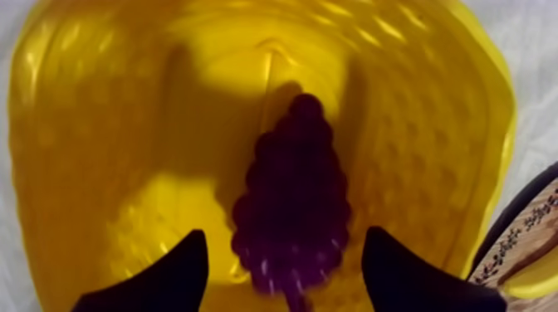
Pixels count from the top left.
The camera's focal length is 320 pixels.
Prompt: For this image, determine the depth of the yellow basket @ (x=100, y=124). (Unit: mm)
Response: 143 mm

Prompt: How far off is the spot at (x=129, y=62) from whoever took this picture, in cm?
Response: 14.5 cm

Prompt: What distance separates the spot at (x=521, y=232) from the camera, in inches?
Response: 8.7 in

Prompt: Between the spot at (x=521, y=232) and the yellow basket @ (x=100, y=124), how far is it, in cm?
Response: 32.7 cm

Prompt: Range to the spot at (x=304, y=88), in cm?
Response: 19.1 cm

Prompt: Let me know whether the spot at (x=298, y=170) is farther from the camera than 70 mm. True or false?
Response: true

